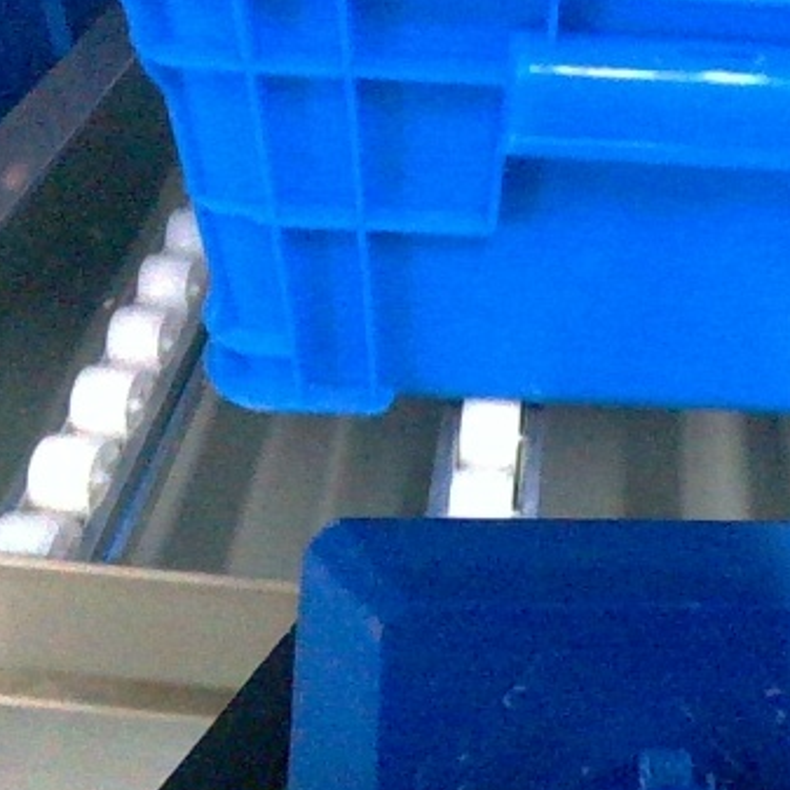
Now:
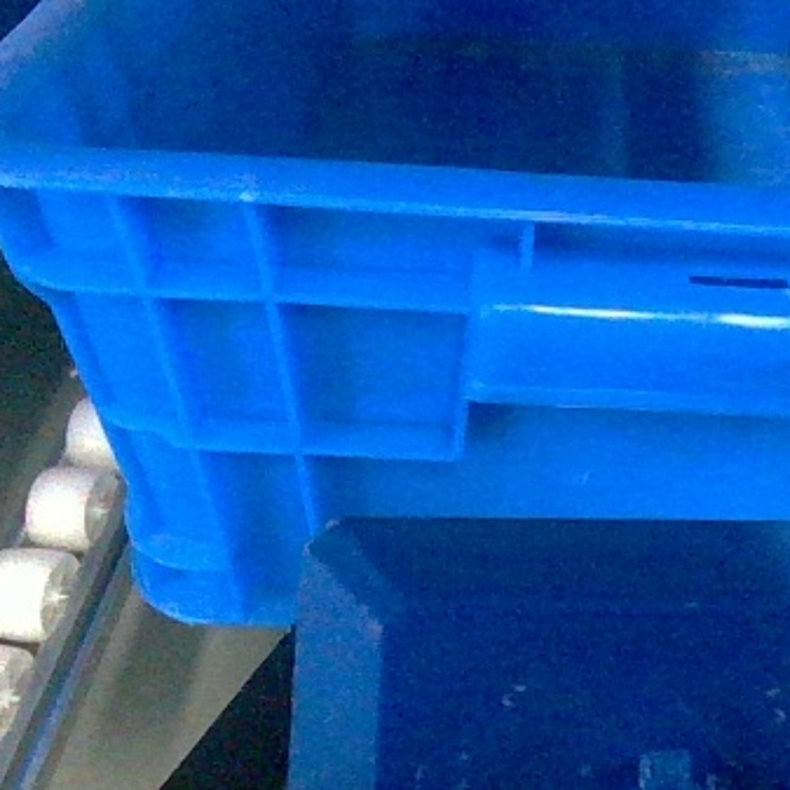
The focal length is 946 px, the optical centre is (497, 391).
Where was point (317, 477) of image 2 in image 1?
[375, 257]
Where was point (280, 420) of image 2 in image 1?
[347, 198]
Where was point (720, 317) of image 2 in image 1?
[704, 75]
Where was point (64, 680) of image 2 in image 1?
[142, 476]
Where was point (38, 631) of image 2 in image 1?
[123, 430]
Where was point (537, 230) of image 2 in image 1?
[561, 6]
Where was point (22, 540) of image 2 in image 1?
[105, 359]
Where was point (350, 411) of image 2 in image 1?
[405, 188]
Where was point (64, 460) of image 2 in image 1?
[135, 305]
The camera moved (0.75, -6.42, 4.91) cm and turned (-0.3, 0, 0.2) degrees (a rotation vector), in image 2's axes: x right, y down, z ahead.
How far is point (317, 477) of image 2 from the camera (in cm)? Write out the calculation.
Match in image 1: (375, 257)
Lens distortion: small
With the camera's turn undone = (375, 257) rotated by (0.3, 0, -0.2) degrees = (374, 252)
Shift in y = 252 - 477 = -225 px
Pixels from centre = 252 - 391 = -139 px
Depth = (focal length × move down - pixels from centre × move ahead) / shift = (946 × (-6.42) - (-139) × 4.91) / (-225) = (-6073.32 - (-682.49)) / (-225) = -5390.83 / (-225) = 24.0 cm
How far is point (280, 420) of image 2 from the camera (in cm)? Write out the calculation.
Match in image 1: (347, 198)
Lens distortion: small
With the camera's turn undone = (347, 198) rotated by (0.3, 0, -0.2) degrees = (346, 193)
Shift in y = 193 - 420 = -227 px
Pixels from centre = 193 - 391 = -198 px
Depth = (focal length × move down - pixels from centre × move ahead) / shift = (946 × (-6.42) - (-198) × 4.91) / (-227) = (-6073.32 - (-972.18)) / (-227) = -5101.14 / (-227) = 22.5 cm
